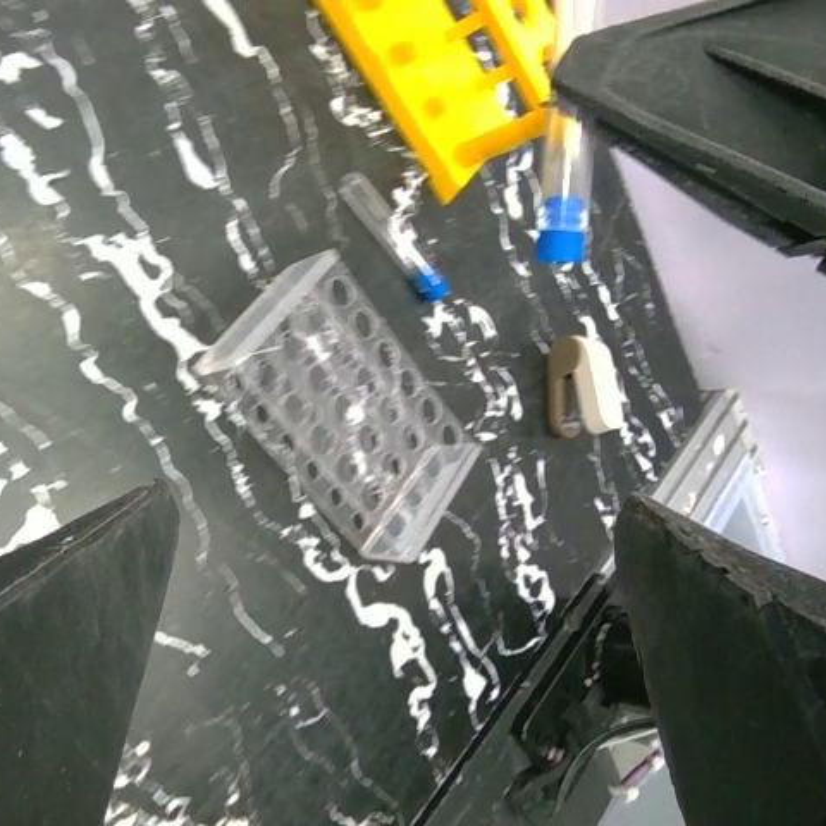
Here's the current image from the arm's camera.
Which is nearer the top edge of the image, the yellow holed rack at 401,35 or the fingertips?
The yellow holed rack at 401,35 is nearer the top of the image than the fingertips.

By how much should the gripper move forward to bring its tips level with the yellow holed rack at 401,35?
About 341 mm along the axis.

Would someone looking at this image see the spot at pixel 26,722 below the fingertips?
Yes.

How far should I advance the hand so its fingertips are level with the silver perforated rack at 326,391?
I'd say 162 mm.

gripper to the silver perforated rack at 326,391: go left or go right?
left

